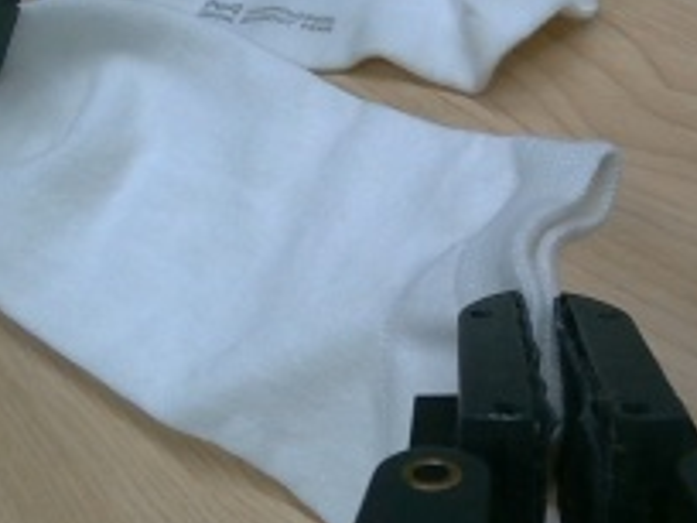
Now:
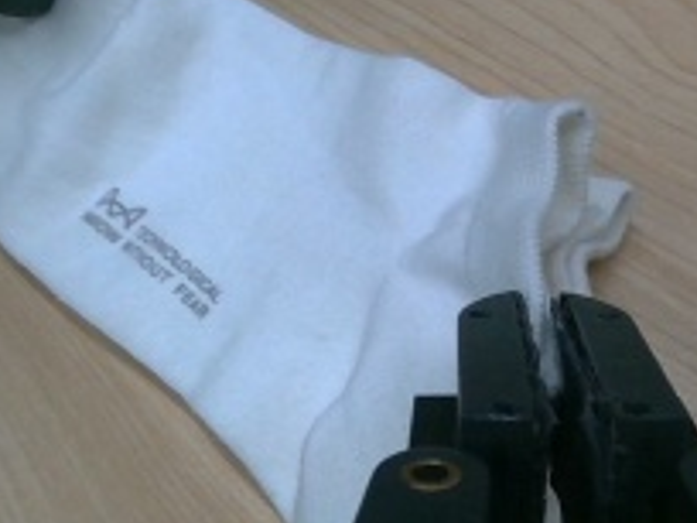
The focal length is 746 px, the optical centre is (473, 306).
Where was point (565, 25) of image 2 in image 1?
[496, 94]
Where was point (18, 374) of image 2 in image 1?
out of view
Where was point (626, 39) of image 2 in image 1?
[553, 108]
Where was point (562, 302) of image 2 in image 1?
on the gripper
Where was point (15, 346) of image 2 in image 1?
out of view
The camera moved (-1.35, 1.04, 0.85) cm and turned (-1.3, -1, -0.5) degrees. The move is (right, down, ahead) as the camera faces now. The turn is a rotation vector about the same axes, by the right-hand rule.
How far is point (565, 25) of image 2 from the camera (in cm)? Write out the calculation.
In image 1: (496, 94)
Lens distortion: small
Corrected for the turn = (496, 94) rotated by (1.3, 1, 0.5) degrees = (511, 76)
Parallax in x = 511 − 565 = -54 px
Pixels from centre = 511 − 473 = 38 px
Depth = (focal length × move right − pixels from centre × move ahead) ÷ parallax = (746 × (-1.35) − 38 × 0.85) ÷ (-54) = (-1007.1 − 32.3) ÷ (-54) = -1039.4 ÷ (-54) = 19.2 cm
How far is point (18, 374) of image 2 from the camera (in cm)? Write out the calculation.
In image 1: out of view, so can't triangulate
Depth by eye ≈ 15.7 cm
